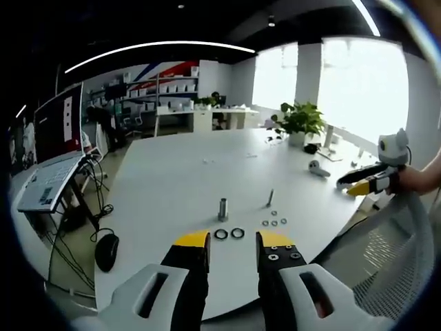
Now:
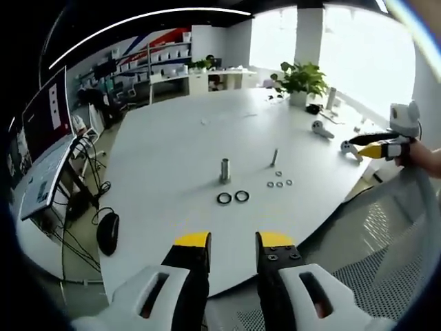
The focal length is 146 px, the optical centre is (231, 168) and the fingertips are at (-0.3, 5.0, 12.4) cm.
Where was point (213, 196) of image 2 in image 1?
[210, 231]
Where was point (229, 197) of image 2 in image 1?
[225, 233]
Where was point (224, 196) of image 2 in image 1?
[221, 232]
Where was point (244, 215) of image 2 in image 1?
[240, 251]
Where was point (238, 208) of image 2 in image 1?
[234, 244]
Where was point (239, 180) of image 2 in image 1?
[236, 218]
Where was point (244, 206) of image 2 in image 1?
[240, 242]
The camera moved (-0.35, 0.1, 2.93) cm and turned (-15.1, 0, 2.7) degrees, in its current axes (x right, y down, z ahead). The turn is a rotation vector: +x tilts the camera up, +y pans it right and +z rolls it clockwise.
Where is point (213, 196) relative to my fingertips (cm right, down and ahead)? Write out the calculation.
Match in image 1: (210, 231)
Lens distortion: small
Without the rotation = (210, 231) rotated by (15.1, 0, -2.7) degrees = (213, 190)
Shift in y = 190 - 196 = -6 px, too small to triangulate
Depth by eye ≈ 34.1 cm
Right of the camera ≈ -4.3 cm
Down from the camera ≈ 6.7 cm
Offset = (right, down, depth) - fingertips = (-4.3, 6.7, 34.1) - (-0.3, 5.0, 12.4) = (-4.0, 1.7, 21.7) cm
Between the fingers? no
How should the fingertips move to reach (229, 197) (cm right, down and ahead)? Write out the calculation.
Match in image 1: (225, 233)
Lens distortion: small
Without the rotation = (225, 233) rotated by (15.1, 0, -2.7) degrees = (227, 191)
Shift in y = 191 - 197 = -6 px, too small to triangulate
Depth by eye ≈ 33.9 cm
Right of the camera ≈ -0.6 cm
Down from the camera ≈ 6.8 cm
Offset = (right, down, depth) - fingertips = (-0.6, 6.8, 33.9) - (-0.3, 5.0, 12.4) = (-0.3, 1.8, 21.5) cm
Between the fingers? no
